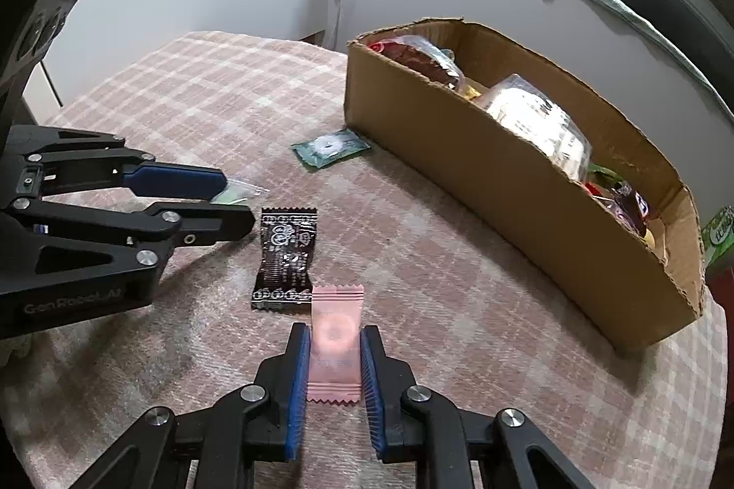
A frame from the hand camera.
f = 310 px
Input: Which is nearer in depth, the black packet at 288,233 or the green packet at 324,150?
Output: black packet
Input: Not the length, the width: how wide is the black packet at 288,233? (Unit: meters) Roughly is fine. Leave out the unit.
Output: 0.02
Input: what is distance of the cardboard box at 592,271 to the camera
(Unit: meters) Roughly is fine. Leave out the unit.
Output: 0.12
